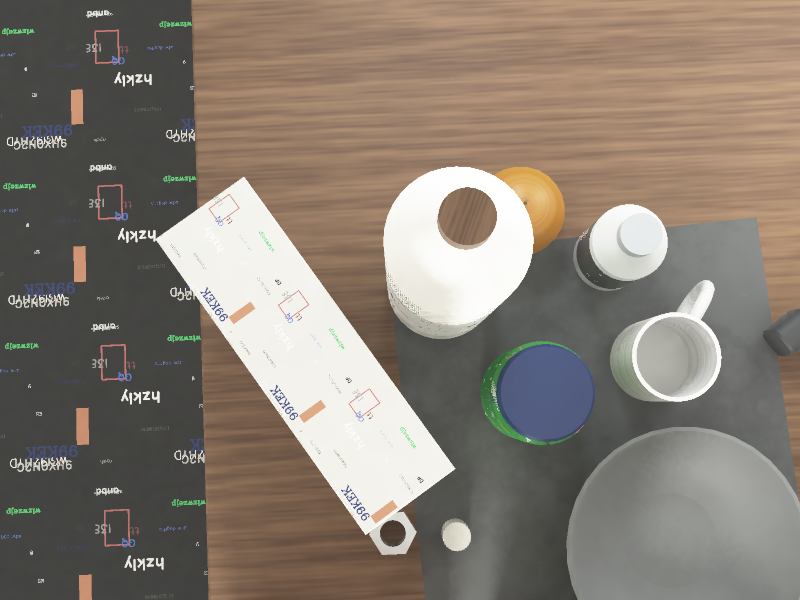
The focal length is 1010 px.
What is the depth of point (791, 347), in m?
0.781
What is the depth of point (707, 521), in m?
0.799
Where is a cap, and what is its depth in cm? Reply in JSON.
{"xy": [456, 534], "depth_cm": 77.6}
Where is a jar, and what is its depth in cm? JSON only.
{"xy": [538, 393], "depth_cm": 69.5}
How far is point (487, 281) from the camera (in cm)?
56.2
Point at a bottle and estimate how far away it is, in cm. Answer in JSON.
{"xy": [454, 250], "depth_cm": 53.1}
